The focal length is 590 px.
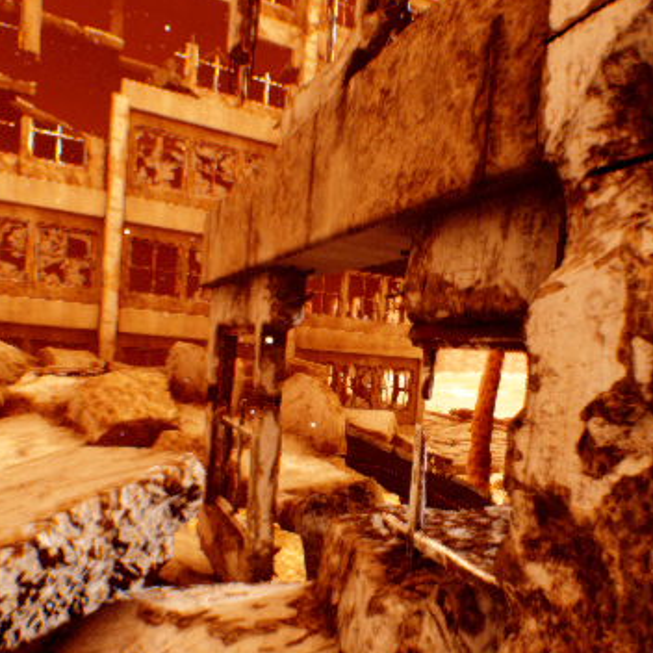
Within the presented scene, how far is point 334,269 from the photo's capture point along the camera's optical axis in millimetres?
3694

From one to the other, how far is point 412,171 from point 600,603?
1.51 meters

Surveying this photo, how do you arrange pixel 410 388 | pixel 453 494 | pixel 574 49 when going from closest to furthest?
1. pixel 574 49
2. pixel 453 494
3. pixel 410 388

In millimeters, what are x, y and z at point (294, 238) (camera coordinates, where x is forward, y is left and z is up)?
(3287, 145, 450)

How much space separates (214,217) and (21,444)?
754 cm

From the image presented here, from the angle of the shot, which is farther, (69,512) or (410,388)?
(410,388)

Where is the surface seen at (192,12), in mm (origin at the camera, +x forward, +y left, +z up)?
(25000, 4779, 11702)

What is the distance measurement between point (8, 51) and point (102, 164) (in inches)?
358

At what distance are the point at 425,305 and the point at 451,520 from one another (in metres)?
1.17

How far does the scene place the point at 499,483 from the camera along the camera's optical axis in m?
13.1

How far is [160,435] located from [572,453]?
1071 centimetres

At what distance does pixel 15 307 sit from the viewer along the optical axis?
1656cm

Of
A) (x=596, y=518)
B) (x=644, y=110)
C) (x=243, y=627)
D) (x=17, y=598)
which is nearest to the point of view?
(x=596, y=518)

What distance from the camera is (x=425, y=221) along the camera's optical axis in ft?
7.11

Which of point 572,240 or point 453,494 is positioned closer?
point 572,240

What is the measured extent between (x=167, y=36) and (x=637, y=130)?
29.2m

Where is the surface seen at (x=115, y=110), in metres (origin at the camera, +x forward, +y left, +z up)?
(17.42, 5.33, 5.55)

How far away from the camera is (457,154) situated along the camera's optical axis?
5.97ft

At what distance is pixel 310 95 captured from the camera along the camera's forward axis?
353 cm

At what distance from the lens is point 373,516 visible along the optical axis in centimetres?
280

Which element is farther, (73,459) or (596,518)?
(73,459)

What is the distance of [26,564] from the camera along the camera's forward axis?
2.84 m

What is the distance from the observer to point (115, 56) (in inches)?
891
